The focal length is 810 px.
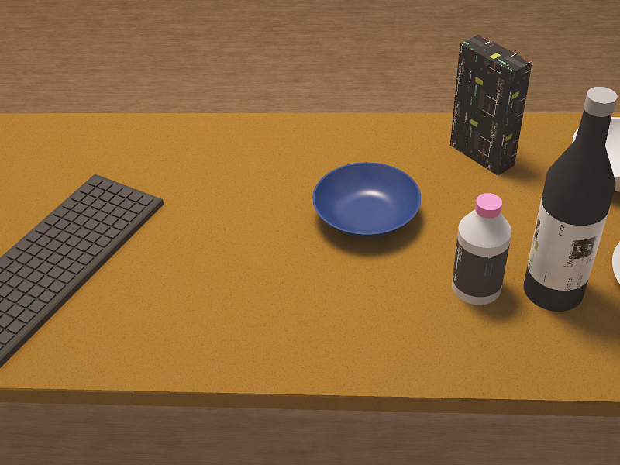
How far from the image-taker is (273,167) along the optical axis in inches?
49.07

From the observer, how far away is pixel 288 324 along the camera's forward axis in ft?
3.35

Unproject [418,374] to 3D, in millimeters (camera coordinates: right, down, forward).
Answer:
(129, 169, 958)

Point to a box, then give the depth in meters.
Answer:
(489,103), 1.149 meters

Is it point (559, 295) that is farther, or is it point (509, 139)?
point (509, 139)

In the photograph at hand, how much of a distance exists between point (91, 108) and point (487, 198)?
6.671 ft

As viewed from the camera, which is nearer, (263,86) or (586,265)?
(586,265)

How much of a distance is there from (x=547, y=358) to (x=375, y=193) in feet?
1.17

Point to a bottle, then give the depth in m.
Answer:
(481, 252), 0.966 m

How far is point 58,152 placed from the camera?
1298 mm

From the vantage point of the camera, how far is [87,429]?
181.2cm

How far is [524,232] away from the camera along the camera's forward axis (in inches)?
44.18

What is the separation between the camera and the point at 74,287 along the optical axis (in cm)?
106.7

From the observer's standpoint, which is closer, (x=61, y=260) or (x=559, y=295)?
(x=559, y=295)

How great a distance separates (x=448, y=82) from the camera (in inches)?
107.59

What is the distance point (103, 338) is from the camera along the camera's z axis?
1.02m

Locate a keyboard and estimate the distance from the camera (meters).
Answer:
(65,255), 1.105 meters

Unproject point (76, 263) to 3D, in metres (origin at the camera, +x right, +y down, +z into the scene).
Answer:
(-0.316, 0.041, 1.092)

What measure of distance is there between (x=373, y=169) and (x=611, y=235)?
0.34m

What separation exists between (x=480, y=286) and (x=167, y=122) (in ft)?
2.02
